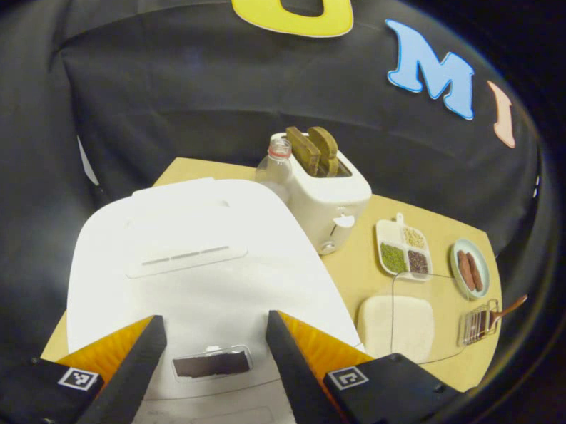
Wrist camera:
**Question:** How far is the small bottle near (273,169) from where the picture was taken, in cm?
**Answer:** about 32.7 cm

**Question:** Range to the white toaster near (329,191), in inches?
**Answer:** about 13.0 in

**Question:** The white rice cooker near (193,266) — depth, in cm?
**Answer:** about 18.8 cm

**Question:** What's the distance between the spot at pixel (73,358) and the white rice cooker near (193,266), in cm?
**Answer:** about 14.0 cm

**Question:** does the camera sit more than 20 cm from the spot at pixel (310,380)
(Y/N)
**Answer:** N

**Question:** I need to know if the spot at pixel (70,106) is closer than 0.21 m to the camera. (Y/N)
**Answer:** N

